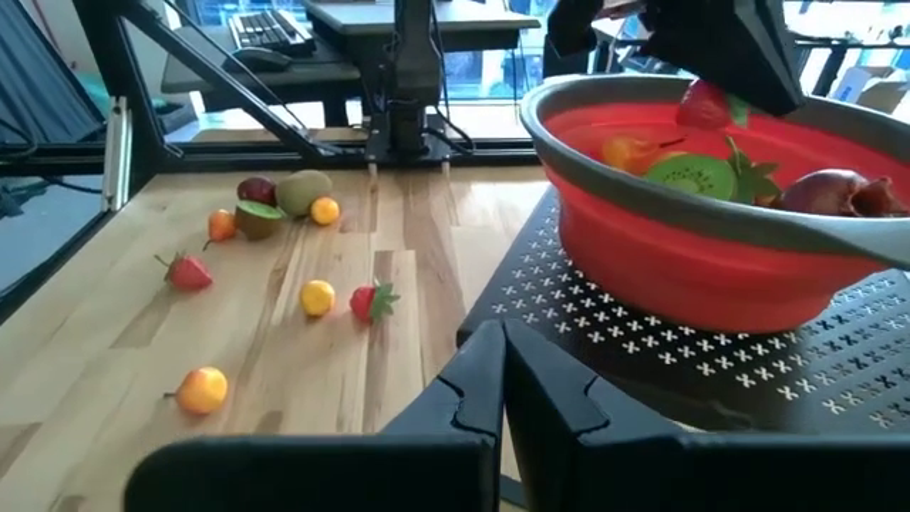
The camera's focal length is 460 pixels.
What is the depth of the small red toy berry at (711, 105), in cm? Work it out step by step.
Actual size ≈ 3.7 cm
Opposite edges: (681, 101), (747, 111)
Size in the image = √((747 − 681)² + (111 − 101)²) = 67 px
Depth = focal length × actual size / size in the image = 460 × 3.7 / 67 = 25.4 cm
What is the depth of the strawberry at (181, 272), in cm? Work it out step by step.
Actual size ≈ 3.9 cm
Opposite edges: (165, 275), (207, 269)
Size in the image = √((207 − 165)² + (275 − 269)²) = 42 px
Depth = focal length × actual size / size in the image = 460 × 3.9 / 42 = 42.7 cm
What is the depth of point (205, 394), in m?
0.321
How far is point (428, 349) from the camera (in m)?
0.391
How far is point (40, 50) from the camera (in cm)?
252.2
